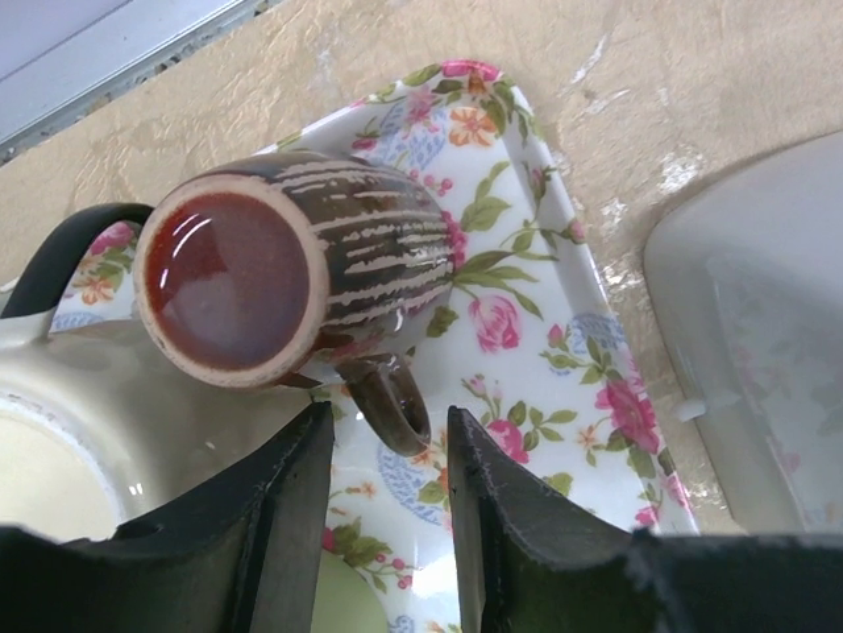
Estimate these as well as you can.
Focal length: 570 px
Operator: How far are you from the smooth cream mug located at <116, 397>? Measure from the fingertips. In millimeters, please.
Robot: 64
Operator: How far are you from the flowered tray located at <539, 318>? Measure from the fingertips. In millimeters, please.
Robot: 64
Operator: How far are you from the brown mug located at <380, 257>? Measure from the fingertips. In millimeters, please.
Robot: 49
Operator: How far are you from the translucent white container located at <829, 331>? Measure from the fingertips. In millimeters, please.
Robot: 97
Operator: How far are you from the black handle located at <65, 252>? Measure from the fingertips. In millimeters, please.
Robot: 95
